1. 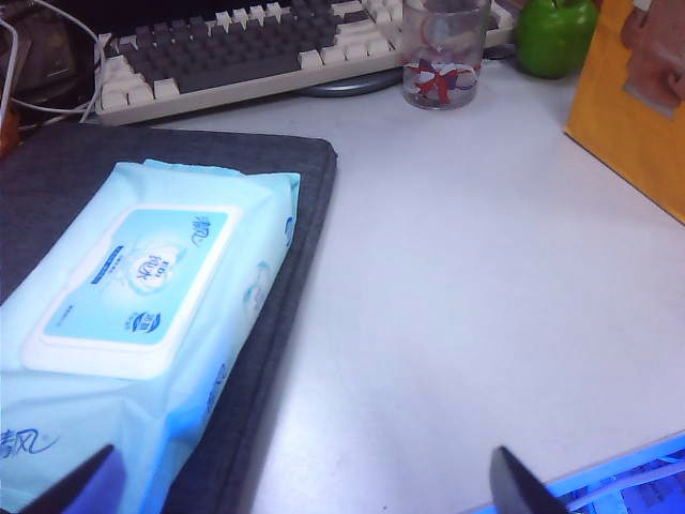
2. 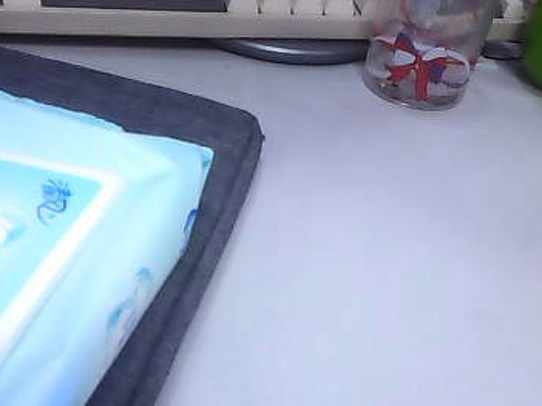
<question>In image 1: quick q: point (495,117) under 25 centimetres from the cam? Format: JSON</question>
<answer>{"result": false}</answer>
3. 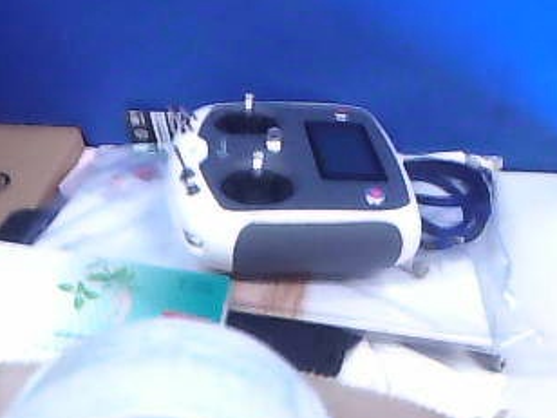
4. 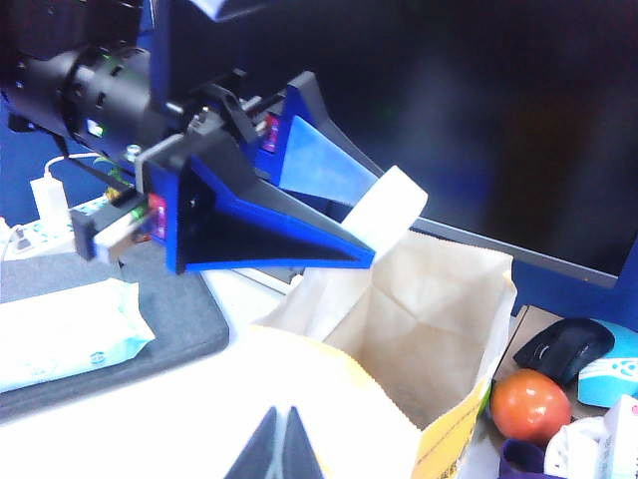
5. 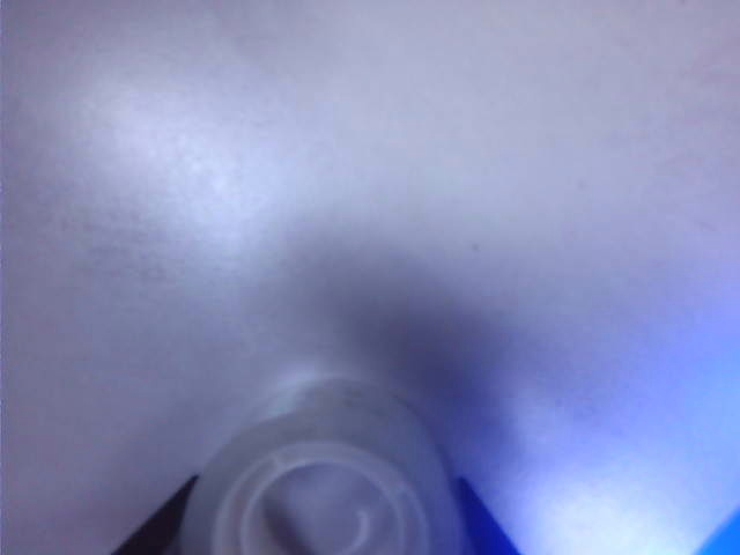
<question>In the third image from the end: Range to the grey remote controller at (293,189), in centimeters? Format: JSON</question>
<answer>{"result_cm": 50.9}</answer>
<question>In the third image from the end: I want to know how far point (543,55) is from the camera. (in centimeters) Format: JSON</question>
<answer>{"result_cm": 56.7}</answer>
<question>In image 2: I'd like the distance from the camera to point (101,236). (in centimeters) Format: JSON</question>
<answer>{"result_cm": 22.6}</answer>
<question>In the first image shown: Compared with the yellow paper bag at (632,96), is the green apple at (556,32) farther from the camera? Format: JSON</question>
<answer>{"result": true}</answer>
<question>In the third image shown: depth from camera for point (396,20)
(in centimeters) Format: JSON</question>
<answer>{"result_cm": 57.0}</answer>
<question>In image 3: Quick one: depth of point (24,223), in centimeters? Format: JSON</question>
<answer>{"result_cm": 56.2}</answer>
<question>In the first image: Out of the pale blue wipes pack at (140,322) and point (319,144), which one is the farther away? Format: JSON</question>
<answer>{"result": "point (319,144)"}</answer>
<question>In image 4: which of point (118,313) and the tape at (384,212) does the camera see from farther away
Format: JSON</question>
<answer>{"result": "point (118,313)"}</answer>
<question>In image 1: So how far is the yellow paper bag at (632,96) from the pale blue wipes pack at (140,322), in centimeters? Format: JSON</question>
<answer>{"result_cm": 35.6}</answer>
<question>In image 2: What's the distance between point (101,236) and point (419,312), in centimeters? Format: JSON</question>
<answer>{"result_cm": 15.5}</answer>
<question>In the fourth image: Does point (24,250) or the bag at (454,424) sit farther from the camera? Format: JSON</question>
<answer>{"result": "point (24,250)"}</answer>
